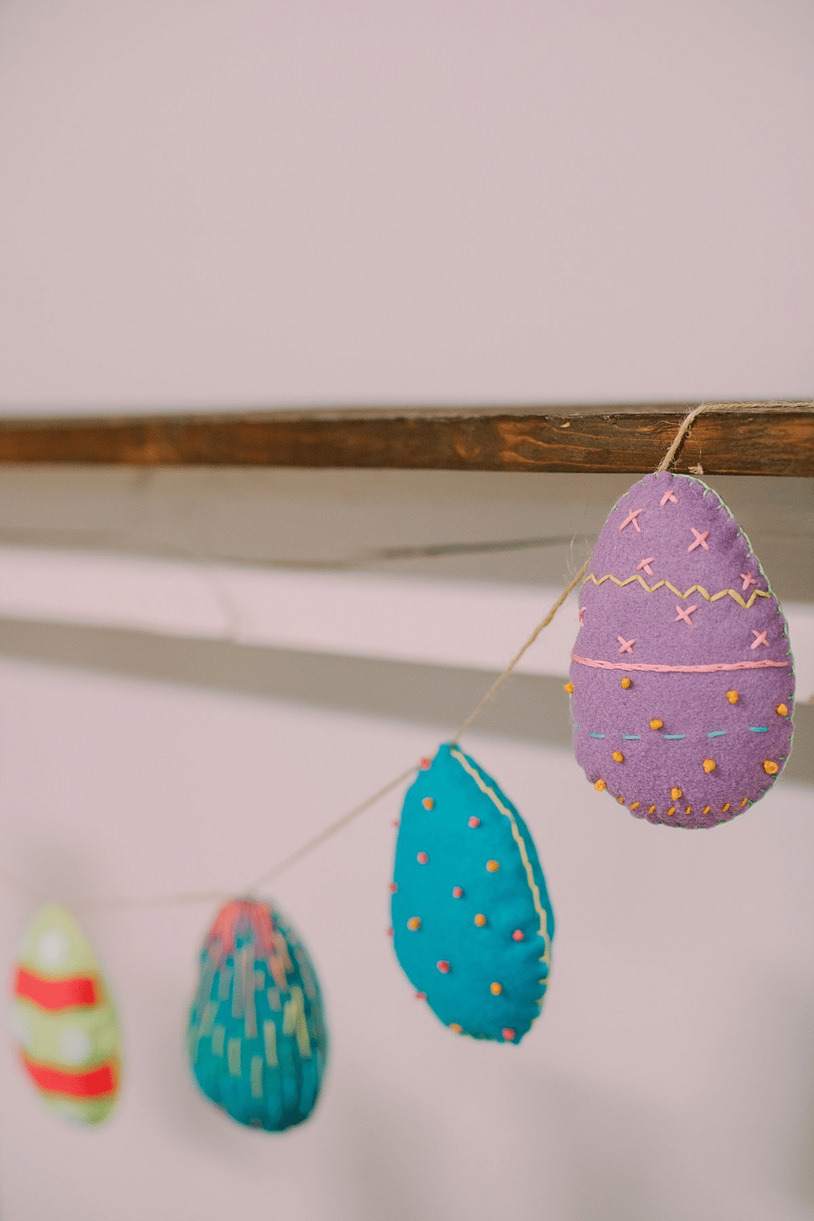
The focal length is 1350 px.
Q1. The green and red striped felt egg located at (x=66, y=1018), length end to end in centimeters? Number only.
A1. 8.7

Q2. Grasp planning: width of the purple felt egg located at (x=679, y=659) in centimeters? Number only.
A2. 6.0

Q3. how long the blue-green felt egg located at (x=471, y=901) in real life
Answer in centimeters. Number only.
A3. 9.4

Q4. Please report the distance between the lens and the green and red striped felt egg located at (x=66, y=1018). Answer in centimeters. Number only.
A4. 53.7

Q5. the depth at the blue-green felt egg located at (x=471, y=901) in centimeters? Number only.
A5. 42.5

